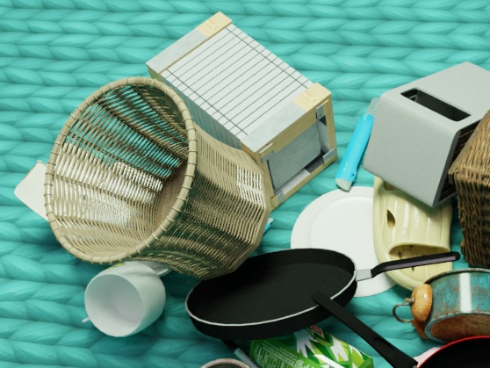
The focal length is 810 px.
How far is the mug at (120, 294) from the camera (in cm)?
108.9
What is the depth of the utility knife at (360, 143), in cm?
124.2
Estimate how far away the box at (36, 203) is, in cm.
114.8
